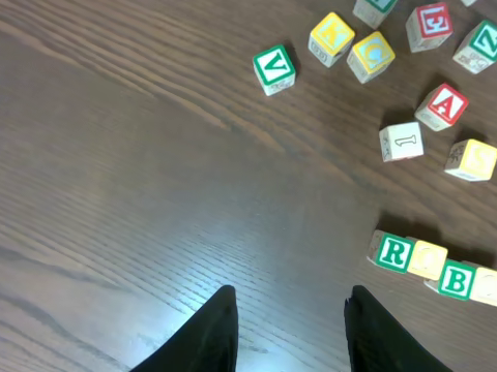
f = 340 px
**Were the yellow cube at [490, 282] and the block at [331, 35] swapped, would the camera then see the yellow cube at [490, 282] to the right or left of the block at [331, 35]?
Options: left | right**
left

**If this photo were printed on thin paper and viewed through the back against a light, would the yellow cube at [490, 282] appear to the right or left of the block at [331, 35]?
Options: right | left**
left

